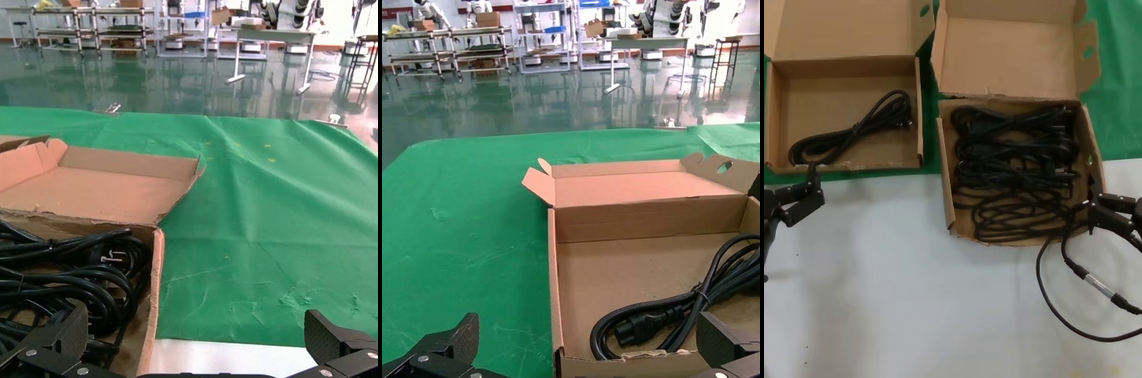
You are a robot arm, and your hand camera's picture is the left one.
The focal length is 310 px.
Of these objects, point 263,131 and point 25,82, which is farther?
point 25,82

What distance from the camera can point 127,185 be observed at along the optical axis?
43.7cm

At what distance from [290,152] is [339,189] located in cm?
12.4

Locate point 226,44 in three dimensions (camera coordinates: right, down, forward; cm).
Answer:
(52.8, -204.0, 434.6)

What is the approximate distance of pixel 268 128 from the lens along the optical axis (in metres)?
0.65

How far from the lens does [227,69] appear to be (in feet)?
12.43

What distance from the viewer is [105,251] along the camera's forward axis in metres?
0.29

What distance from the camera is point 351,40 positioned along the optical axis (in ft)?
11.92

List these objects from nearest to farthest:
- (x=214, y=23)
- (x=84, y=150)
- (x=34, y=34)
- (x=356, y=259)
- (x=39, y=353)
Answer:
1. (x=39, y=353)
2. (x=356, y=259)
3. (x=84, y=150)
4. (x=214, y=23)
5. (x=34, y=34)

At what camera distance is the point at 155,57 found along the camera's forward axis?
4.31 metres

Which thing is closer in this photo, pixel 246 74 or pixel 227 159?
pixel 227 159

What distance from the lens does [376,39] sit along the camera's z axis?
3.13m

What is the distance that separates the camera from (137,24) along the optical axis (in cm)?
435.1

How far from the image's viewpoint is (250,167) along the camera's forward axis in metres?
0.51

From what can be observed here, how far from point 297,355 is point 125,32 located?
4.82m

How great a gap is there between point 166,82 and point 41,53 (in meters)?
2.46

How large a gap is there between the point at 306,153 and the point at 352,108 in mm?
2645

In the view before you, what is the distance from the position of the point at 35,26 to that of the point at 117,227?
18.216 feet

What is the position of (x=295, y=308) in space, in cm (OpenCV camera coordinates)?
(9.7, 10.9, 27.9)

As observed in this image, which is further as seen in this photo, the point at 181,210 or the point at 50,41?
the point at 50,41

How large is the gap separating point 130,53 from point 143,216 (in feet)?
15.51

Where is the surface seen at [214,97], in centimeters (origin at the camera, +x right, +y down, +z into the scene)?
(25.1, -89.9, 302.8)

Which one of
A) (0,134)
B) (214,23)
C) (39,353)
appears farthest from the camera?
(214,23)
